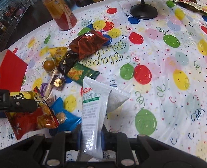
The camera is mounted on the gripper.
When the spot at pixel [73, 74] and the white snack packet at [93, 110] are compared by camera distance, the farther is the spot at pixel [73, 74].
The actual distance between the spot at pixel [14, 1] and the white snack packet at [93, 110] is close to 4514 mm.
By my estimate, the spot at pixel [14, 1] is 2568 mm from the camera.
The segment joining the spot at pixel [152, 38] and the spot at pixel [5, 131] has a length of 550 mm.
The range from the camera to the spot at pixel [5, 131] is 311 mm.
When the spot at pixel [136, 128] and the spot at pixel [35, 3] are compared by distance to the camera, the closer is the spot at pixel [136, 128].
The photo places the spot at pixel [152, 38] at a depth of 315 mm.
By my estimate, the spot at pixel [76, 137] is 94 mm from the camera.
